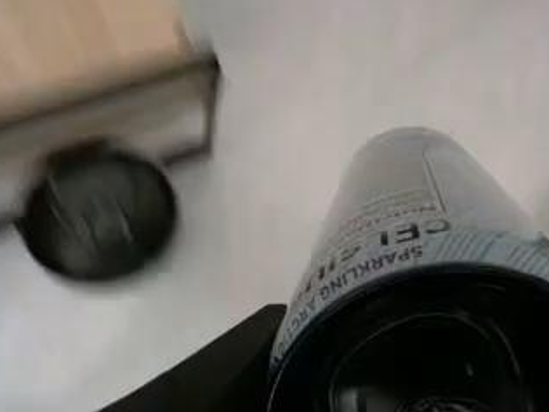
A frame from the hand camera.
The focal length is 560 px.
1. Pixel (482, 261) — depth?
approximately 7.4 centimeters
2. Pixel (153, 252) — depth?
approximately 21.8 centimeters
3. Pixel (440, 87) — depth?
approximately 40.5 centimeters
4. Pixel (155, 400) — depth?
approximately 6.9 centimeters
